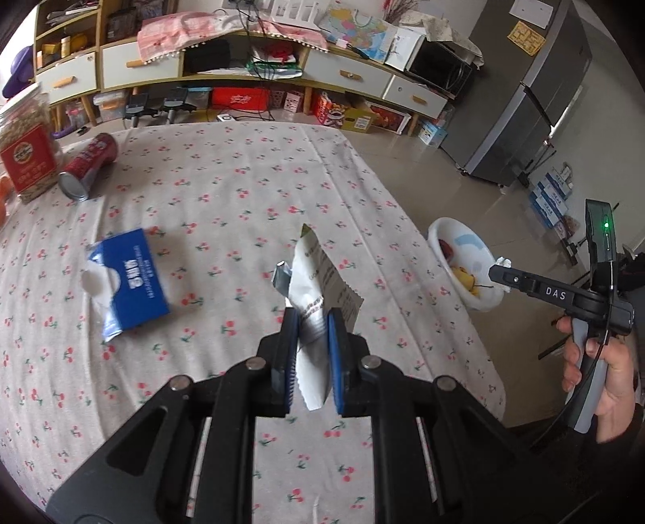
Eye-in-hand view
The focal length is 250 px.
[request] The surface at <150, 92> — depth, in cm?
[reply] ~75 centimetres.
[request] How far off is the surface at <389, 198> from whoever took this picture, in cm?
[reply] ~37 centimetres.
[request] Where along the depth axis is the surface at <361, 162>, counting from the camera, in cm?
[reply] ~41 centimetres.
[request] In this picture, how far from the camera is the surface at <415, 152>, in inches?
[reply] ~53 inches.
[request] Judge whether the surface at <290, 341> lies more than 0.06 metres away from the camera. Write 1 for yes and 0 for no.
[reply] 1
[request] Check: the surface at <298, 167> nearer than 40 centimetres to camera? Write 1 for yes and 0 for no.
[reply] 1
